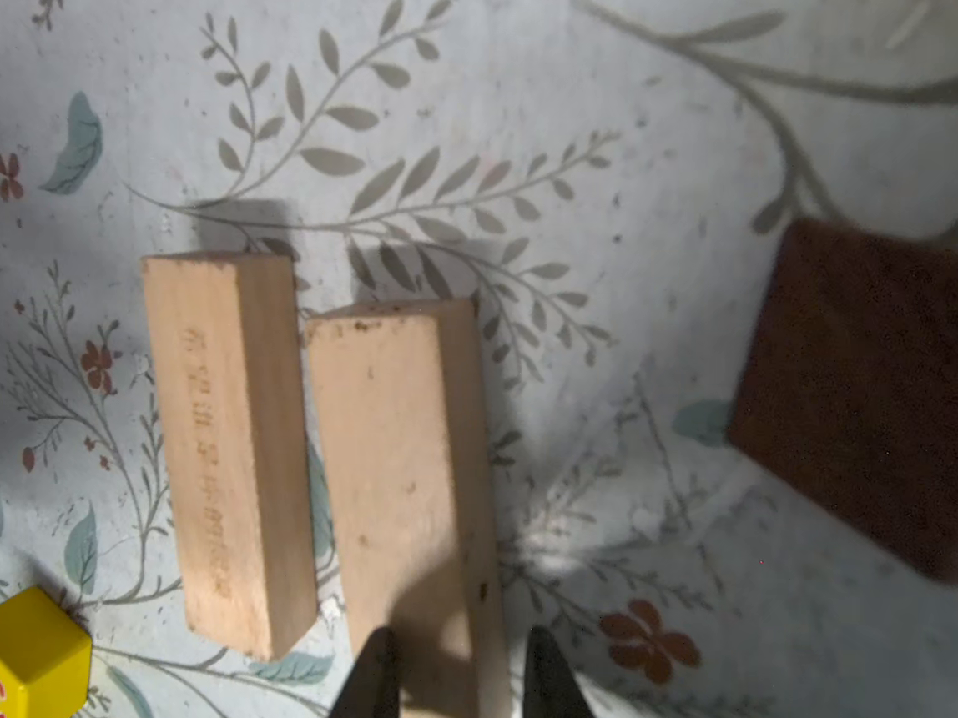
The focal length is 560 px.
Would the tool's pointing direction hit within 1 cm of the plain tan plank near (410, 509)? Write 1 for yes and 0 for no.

0

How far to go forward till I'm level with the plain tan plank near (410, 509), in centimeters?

0.6 cm along the approach axis.

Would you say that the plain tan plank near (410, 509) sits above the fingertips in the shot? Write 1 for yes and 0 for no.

1.

